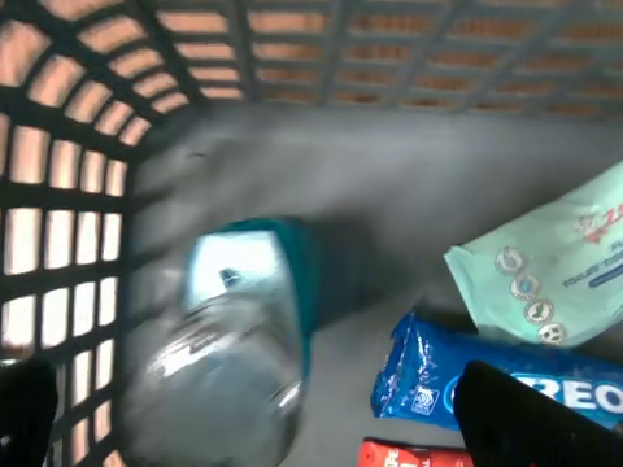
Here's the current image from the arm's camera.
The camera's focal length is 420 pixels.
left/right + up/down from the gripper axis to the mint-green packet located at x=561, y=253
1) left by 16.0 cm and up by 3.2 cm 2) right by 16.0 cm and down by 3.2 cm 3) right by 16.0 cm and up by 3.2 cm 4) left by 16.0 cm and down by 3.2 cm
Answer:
2
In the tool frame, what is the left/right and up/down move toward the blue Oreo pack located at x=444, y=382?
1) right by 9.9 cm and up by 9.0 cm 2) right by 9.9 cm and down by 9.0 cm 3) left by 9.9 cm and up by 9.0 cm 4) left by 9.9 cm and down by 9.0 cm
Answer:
2
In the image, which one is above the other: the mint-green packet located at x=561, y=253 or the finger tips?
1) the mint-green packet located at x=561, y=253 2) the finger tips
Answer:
1
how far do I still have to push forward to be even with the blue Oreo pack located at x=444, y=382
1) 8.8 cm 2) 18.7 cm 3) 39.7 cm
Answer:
1
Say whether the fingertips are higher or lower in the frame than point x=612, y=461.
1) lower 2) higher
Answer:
2
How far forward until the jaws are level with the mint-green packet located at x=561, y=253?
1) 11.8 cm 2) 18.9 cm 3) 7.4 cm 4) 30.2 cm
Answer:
1
